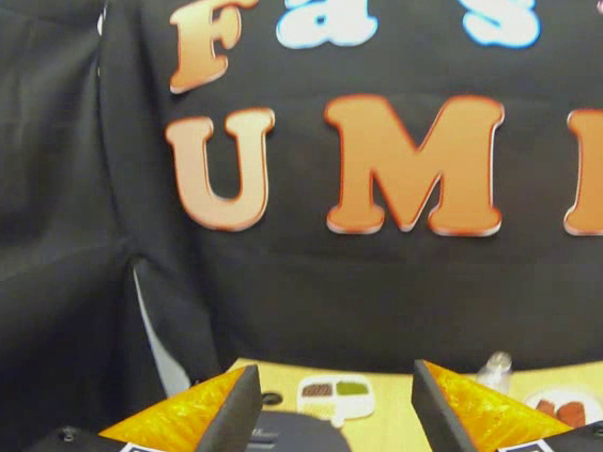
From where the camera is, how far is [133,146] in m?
0.97

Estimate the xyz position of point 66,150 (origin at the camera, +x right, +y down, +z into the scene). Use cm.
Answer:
(-68.6, -24.3, 79.8)

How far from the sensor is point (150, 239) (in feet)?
3.45

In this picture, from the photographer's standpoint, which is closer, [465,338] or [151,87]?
[465,338]

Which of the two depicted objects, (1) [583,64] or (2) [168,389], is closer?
(1) [583,64]

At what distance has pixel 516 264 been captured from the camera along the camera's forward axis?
0.58 meters

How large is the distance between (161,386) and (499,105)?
1.51m

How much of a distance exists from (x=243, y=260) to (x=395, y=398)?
0.54 meters

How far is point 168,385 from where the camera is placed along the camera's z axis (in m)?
1.20

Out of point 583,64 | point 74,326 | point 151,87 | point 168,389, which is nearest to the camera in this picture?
point 583,64

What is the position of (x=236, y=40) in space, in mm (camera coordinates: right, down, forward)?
(-178, -547, 757)

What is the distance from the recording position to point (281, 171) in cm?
77.7

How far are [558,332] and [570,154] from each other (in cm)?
42.7

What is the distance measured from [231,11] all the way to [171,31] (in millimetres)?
228

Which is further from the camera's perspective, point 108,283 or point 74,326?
point 108,283

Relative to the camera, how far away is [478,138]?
22.71 inches

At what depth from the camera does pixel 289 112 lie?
73.8cm

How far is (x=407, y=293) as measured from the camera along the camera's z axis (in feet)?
2.29

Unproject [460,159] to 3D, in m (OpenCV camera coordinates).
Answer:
(0.307, -0.147, 0.601)

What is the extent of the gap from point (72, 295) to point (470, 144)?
1058 mm

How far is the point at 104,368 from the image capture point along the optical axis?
87.9 cm

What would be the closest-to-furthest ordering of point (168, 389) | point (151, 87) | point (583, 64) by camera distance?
1. point (583, 64)
2. point (151, 87)
3. point (168, 389)

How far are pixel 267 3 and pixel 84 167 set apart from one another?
74.0cm
